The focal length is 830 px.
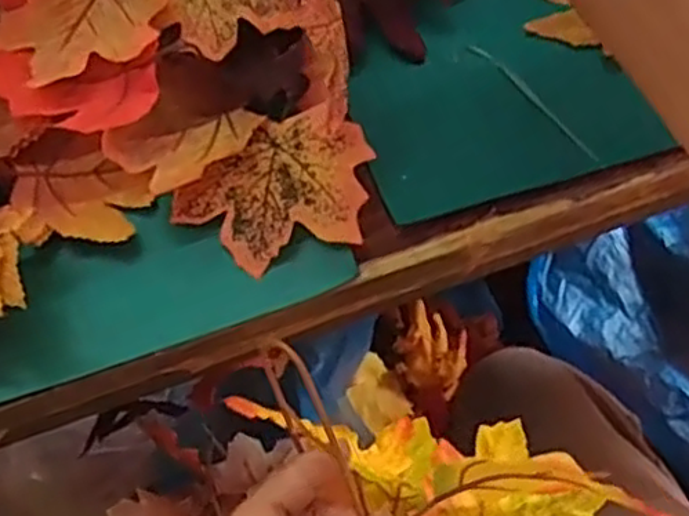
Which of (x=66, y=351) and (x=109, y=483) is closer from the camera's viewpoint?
(x=66, y=351)

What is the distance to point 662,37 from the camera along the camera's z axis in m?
0.276

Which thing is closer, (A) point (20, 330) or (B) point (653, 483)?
(A) point (20, 330)

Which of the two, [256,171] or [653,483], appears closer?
[256,171]

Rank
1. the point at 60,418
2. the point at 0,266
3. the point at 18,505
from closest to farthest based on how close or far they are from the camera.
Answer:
the point at 0,266 → the point at 60,418 → the point at 18,505

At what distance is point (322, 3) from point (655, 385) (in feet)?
1.824

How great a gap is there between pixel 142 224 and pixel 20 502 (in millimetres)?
563

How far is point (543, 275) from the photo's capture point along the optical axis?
0.806m

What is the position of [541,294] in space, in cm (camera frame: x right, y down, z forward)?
(18.7, 3.5, 79.9)

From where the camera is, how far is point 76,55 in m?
0.384

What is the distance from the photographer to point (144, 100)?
1.252 ft

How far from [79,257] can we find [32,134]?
0.204 ft

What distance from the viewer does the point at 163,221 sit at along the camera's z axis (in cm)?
39.4

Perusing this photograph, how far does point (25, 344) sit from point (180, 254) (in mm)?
84

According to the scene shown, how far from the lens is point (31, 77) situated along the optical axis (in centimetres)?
38.2

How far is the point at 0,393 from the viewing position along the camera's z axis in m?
0.372

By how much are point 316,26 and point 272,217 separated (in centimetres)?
8.7

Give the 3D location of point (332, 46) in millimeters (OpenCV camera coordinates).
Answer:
(-6, -95, 372)

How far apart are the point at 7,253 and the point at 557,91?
270 millimetres

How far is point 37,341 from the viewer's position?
1.259 feet

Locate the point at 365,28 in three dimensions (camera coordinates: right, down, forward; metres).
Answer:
(0.011, -0.119, 0.433)

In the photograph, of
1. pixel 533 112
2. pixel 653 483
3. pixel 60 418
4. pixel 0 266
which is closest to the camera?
pixel 0 266

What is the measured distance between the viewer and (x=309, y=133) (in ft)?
1.283
